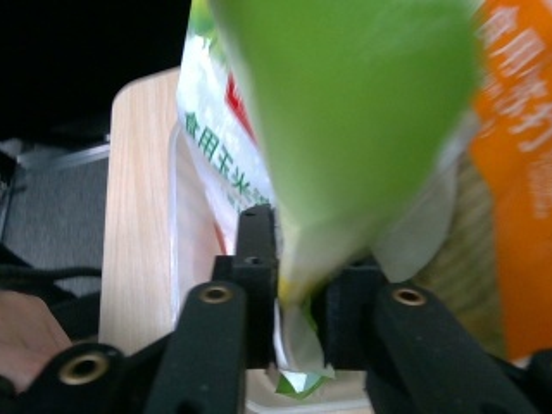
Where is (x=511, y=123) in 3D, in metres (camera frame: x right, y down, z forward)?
(0.077, -0.027, 0.126)

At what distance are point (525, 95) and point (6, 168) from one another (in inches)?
56.99

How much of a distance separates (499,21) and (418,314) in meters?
0.133

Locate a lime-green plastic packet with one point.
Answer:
[345, 111]

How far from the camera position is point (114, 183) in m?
0.296

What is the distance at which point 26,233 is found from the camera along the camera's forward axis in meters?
1.123

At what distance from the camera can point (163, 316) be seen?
0.242m

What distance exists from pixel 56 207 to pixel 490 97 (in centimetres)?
126.5

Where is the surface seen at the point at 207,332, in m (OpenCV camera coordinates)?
(-0.011, 0.021, 0.061)

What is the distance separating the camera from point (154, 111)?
323 millimetres

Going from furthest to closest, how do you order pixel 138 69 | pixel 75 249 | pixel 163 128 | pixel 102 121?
pixel 102 121
pixel 75 249
pixel 138 69
pixel 163 128

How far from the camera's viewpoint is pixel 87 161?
46.93 inches

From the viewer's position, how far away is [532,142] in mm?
119

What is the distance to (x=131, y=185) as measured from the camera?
0.293m

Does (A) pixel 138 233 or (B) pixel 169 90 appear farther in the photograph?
(B) pixel 169 90

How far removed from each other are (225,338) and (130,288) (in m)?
0.219

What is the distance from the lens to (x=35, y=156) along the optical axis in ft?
4.111

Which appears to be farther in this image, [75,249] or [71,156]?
[71,156]
